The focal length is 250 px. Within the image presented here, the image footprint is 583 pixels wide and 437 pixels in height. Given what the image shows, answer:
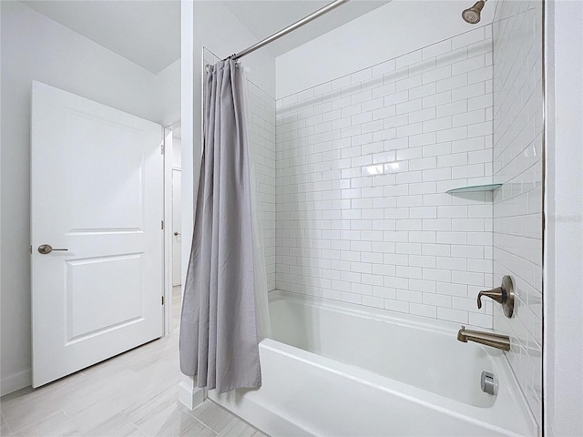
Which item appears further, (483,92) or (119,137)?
(119,137)

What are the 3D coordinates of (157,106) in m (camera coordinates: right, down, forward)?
(-1.32, -1.10, 2.47)

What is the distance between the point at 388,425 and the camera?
91 centimetres

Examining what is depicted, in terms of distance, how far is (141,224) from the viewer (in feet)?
7.41

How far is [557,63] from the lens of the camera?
59 centimetres

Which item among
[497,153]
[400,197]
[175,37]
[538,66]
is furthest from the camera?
[175,37]

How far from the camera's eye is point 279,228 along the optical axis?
2.18 m

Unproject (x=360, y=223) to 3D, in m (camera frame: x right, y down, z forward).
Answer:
(0.48, 0.04, 1.77)

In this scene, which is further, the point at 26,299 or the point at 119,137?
the point at 119,137

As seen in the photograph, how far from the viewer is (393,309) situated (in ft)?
5.38

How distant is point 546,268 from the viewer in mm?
628

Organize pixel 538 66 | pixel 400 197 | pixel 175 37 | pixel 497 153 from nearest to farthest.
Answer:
1. pixel 538 66
2. pixel 497 153
3. pixel 400 197
4. pixel 175 37

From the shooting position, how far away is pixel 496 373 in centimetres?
104

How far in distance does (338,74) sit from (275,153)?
2.53ft

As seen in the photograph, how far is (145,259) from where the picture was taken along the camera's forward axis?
2279 mm

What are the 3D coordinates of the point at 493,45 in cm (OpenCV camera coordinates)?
(107, -92, 134)

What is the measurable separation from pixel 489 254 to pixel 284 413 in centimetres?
133

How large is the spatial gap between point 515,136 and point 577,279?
608 millimetres

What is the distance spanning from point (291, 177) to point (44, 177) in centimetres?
170

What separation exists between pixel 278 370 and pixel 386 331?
0.72 meters

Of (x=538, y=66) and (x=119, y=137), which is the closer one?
(x=538, y=66)

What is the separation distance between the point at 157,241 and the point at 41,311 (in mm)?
904

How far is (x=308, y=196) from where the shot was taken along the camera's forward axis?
6.58 ft
